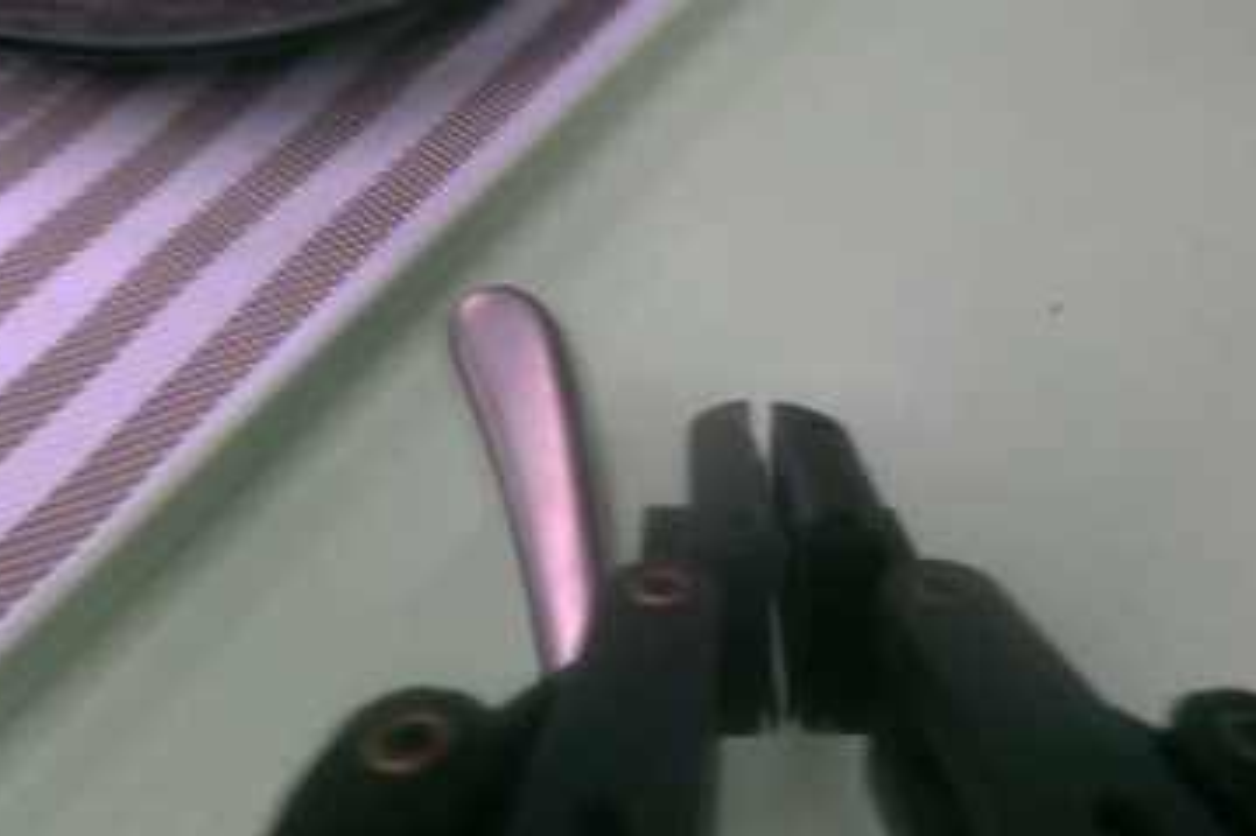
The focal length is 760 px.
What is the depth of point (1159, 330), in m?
0.140
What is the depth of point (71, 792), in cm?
11.0
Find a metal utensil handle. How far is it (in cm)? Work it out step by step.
Pixel: (502, 330)
Edges: (502, 484), (586, 460)
Span in the image = √((586 - 502)² + (484 - 460)²) = 87 px
Physical span ≈ 1.4 cm
Depth = focal length · physical span / span in the image = 760 · 1.4 / 87 = 12.2 cm
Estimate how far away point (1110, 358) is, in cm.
13.8
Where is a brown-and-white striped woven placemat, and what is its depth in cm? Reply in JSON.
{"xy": [187, 204], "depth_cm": 14.7}
